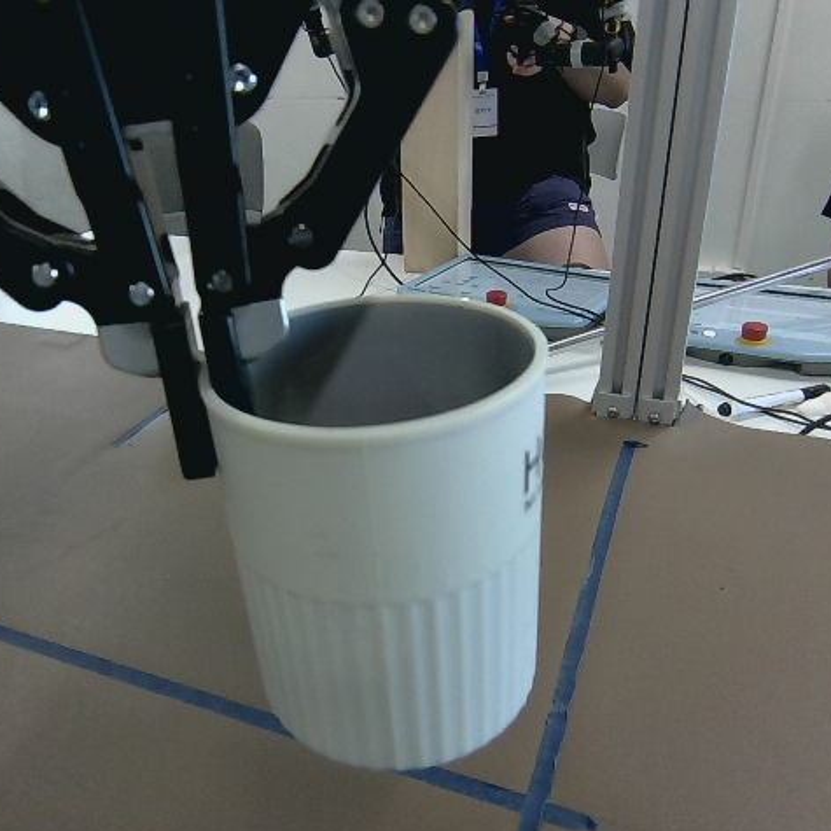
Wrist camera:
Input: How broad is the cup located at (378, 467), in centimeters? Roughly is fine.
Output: Looks like 8 centimeters.
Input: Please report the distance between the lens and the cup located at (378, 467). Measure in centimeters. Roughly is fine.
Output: The cup located at (378, 467) sits about 19 centimeters away.
